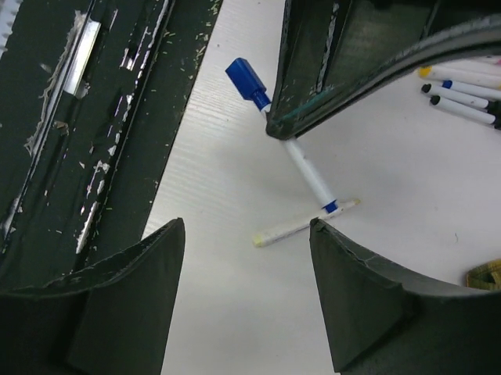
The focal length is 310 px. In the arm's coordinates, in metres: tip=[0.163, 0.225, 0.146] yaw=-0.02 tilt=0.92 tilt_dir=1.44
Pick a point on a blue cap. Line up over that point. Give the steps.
Blue cap: at (240, 72)
Going straight down, the gripper lands at: (225, 209)
Gap right in the picture ≈ 0.000 m
Gap up in the picture ≈ 0.085 m
Picture right, in the arm's axes = (cos(yaw), sin(yaw)) = (cos(-0.02), sin(-0.02)) = (1.000, -0.020)
Picture up, in the arm's axes = (-sin(yaw), cos(yaw)) = (0.020, 1.000)
Move = gap right * picture right + gap up * picture up = 0.000 * (1.000, -0.020) + 0.085 * (0.020, 1.000) = (0.002, 0.085) m
New position = tip + move = (0.163, 0.225) + (0.002, 0.085) = (0.165, 0.310) m
Length of the move = sqrt(0.002^2 + 0.085^2) = 0.085 m
Lined up before moving (within 0.02 m)? 0.085 >= 0.02, so no
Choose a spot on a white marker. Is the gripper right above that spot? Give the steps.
White marker: at (452, 107)
Going straight down, the gripper lands at: (225, 209)
Gap right in the picture ≈ 0.236 m
Gap up in the picture ≈ 0.105 m
Picture right, in the arm's axes = (cos(yaw), sin(yaw)) = (cos(-0.02), sin(-0.02)) = (1.000, -0.020)
Picture up, in the arm's axes = (-sin(yaw), cos(yaw)) = (0.020, 1.000)
Move = gap right * picture right + gap up * picture up = 0.236 * (1.000, -0.020) + 0.105 * (0.020, 1.000) = (0.238, 0.100) m
New position = tip + move = (0.163, 0.225) + (0.238, 0.100) = (0.401, 0.325) m
Length of the move = sqrt(0.238^2 + 0.100^2) = 0.258 m
Lined up (within 0.02 m)? 0.258 >= 0.02, so no
